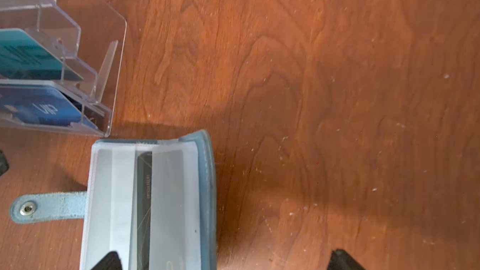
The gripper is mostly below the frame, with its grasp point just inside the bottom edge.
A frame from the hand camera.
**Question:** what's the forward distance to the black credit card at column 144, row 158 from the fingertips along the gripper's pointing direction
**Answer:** About 8.1 centimetres

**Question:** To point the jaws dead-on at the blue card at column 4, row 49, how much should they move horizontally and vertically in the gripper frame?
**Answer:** Left: 16.0 centimetres, up: 5.5 centimetres

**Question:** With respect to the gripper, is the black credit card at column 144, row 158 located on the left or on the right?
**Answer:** Left

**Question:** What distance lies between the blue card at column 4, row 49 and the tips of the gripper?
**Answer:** About 20.9 centimetres

